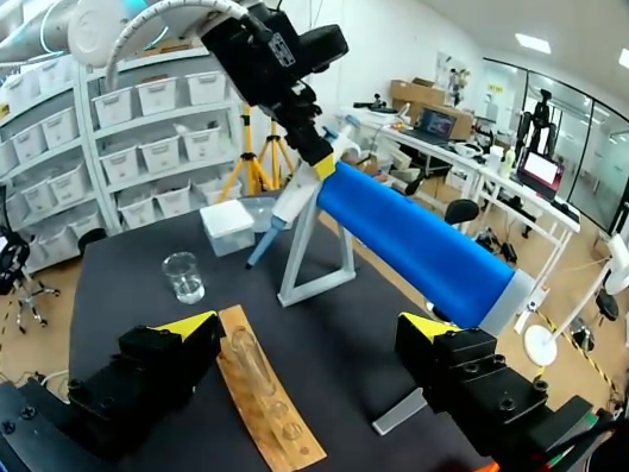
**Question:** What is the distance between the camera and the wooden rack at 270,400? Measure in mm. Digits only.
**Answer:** 236

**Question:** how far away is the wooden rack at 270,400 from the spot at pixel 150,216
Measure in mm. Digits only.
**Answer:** 1920

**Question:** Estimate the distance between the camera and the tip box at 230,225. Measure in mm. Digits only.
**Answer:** 542

